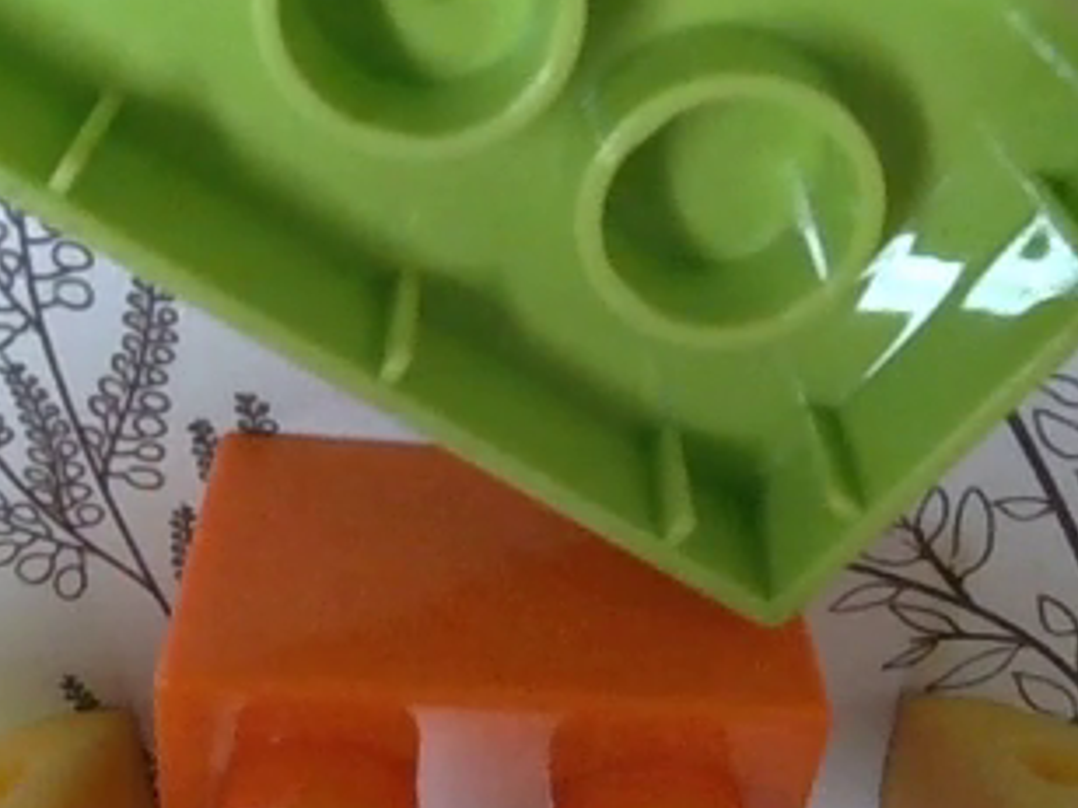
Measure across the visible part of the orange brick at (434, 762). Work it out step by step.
Actual size ≈ 3.3 cm
Edge pixels: (162, 762), (820, 762)
Size in the image = 820 - 162 = 658 px
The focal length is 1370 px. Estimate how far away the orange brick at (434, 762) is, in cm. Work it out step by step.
Distance = focal length × actual size / size in the image = 1370 × 3.3 / 658 = 6.9 cm
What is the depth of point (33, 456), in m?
0.079
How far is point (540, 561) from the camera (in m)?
0.072
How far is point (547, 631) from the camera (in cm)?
6.8
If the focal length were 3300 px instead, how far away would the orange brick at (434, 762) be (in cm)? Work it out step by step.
Distance = focal length × actual size / size in the image = 3300 × 3.3 / 658 = 16.6 cm
